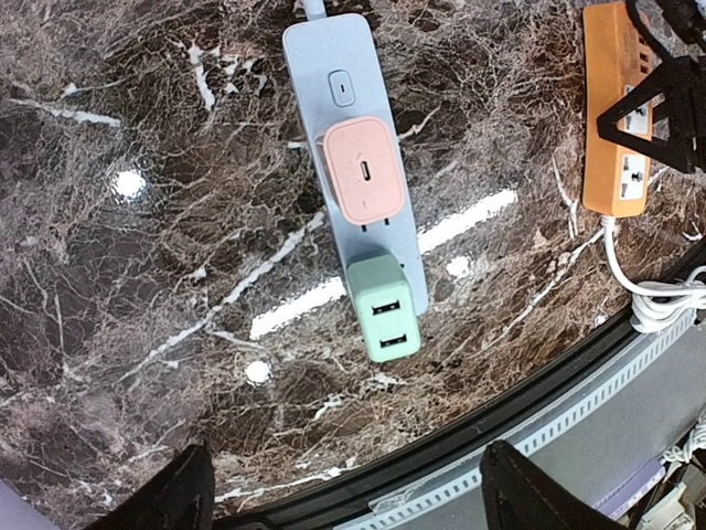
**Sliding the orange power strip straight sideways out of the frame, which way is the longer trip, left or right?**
left

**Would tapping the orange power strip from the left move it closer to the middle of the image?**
no

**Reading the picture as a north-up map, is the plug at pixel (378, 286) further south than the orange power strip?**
yes

